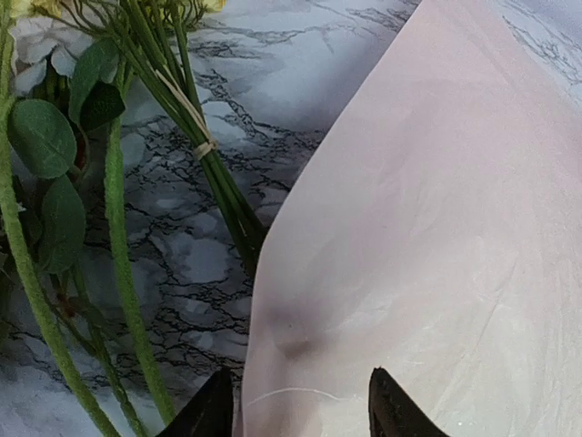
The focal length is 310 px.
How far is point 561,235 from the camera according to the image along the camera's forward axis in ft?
0.648

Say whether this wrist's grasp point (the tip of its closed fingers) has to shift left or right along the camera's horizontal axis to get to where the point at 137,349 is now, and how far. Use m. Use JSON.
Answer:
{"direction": "left", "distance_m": 0.071}

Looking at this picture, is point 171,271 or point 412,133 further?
point 412,133

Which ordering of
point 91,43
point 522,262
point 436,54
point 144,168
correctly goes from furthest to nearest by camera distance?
point 436,54
point 522,262
point 144,168
point 91,43

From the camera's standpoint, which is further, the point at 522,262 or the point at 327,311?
the point at 522,262

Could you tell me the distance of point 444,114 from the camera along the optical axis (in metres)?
0.189

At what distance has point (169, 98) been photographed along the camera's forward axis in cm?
11.3

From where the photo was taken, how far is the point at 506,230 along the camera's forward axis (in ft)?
0.585

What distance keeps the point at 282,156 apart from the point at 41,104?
12.1 cm

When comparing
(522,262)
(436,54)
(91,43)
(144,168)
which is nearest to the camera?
(91,43)

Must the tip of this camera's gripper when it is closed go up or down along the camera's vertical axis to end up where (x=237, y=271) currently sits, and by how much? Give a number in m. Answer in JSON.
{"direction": "up", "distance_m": 0.031}

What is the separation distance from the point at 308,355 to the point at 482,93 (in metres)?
0.238

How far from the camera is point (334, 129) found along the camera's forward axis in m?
0.166

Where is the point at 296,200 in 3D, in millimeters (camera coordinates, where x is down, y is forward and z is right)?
(-12, 149, 0)

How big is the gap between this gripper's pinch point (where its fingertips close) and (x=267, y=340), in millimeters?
42

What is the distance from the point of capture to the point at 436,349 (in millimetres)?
146

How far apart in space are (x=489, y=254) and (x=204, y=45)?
0.222 meters

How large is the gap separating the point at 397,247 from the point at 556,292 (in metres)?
0.164

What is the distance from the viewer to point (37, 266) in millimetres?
100

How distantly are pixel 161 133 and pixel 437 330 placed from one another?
7.15 inches

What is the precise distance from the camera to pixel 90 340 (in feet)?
0.379

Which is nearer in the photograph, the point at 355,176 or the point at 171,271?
the point at 171,271

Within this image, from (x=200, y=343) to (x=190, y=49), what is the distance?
0.166m

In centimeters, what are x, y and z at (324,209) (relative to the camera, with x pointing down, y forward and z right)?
(-0.7, 15.0, 1.3)

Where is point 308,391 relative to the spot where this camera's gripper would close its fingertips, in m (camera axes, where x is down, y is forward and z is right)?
(0.025, 0.037, 0.005)

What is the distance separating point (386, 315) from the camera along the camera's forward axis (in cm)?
14.4

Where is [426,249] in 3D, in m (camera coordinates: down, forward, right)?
(0.014, 0.158, 0.072)
